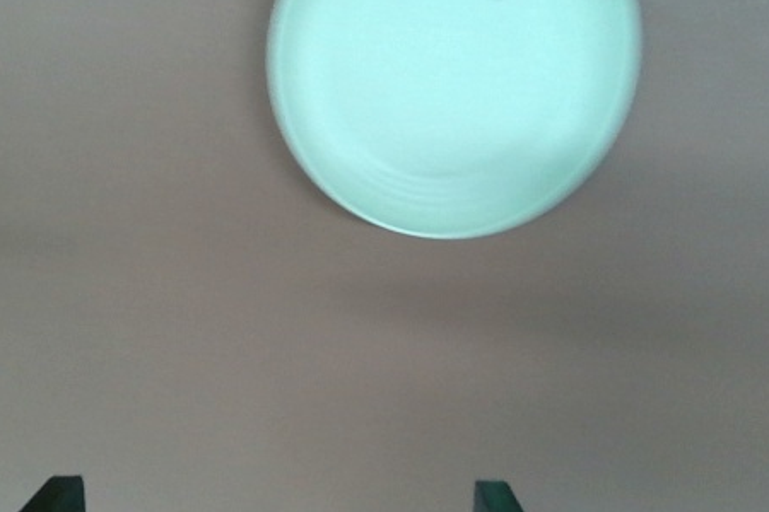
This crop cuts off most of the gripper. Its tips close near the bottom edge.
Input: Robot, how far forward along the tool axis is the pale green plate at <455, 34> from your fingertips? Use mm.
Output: About 283 mm.
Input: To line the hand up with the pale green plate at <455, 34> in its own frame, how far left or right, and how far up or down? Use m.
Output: Right: 0.095 m / up: 0.170 m.
